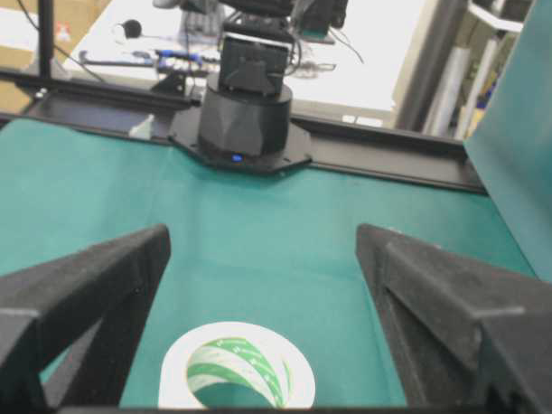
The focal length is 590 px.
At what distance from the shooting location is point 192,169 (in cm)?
78.1

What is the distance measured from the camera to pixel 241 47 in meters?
0.765

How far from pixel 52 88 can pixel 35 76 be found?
0.115ft

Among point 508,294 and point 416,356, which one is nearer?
point 508,294

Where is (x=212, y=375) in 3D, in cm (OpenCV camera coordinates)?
(-4.9, 13.1, 45.3)

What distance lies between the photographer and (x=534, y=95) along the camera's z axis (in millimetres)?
798

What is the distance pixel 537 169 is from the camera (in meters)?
0.749

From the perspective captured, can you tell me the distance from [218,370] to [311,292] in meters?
0.161

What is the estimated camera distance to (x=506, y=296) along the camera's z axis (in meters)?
0.088

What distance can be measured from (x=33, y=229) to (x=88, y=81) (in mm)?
443

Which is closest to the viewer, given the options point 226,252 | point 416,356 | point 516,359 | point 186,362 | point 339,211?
point 516,359

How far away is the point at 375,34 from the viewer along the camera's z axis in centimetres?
287.9

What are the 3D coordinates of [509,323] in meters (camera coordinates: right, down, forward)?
(0.032, 0.016, 0.080)

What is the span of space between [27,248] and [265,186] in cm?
31.0

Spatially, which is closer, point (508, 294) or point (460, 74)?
point (508, 294)

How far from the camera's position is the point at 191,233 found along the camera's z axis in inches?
25.36

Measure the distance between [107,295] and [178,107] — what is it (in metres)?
0.879

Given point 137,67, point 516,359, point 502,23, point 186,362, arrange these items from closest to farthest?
point 516,359 < point 186,362 < point 137,67 < point 502,23

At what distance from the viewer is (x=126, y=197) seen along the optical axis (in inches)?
27.14

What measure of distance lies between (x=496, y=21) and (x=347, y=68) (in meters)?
1.507

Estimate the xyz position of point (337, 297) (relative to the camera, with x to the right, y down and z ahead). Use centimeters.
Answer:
(6.1, 9.1, 58.5)

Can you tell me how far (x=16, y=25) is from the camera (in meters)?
2.861

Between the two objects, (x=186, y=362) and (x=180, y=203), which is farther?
(x=180, y=203)
